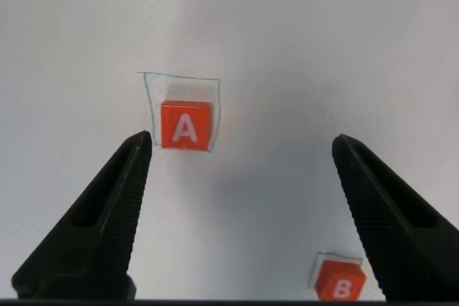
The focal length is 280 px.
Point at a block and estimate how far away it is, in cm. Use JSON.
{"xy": [184, 115], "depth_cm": 16.8}
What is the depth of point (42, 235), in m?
0.210
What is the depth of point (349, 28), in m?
0.169
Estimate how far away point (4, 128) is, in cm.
18.4
